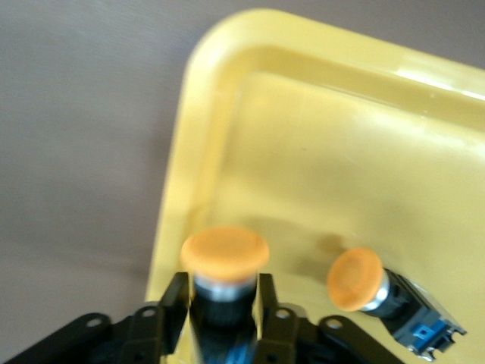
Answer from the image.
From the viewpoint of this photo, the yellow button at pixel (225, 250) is 14 centimetres away.
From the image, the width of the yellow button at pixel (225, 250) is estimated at 4 centimetres.
